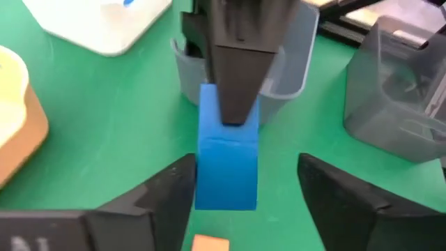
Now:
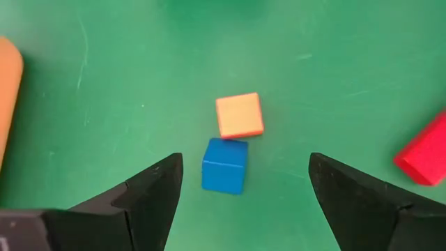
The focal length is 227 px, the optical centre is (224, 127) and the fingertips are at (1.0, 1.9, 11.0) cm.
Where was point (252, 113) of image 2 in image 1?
[223, 249]
